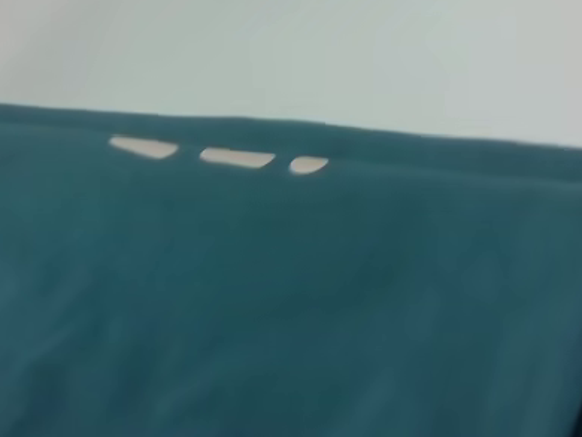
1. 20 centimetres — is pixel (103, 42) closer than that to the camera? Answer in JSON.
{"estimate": false}
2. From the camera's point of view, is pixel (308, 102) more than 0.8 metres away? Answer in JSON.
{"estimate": false}
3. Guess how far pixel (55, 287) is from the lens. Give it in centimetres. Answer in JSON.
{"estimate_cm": 34.4}
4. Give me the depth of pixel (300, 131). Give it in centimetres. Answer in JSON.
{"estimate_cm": 37.9}
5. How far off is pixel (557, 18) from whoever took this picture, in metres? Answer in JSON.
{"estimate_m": 0.399}
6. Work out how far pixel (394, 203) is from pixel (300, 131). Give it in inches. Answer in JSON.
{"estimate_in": 2.4}
